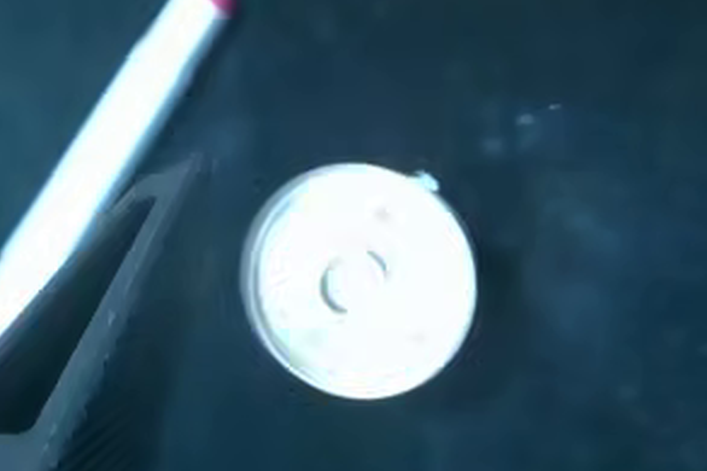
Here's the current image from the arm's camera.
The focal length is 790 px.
> How wide is the tin located at (360, 278) from the gripper's point of view?
1) 349 millimetres
2) 118 millimetres
3) 68 millimetres
4) 203 millimetres
3
> For this image, determine the depth of the tin located at (360, 278).
1) 324 millimetres
2) 224 millimetres
2
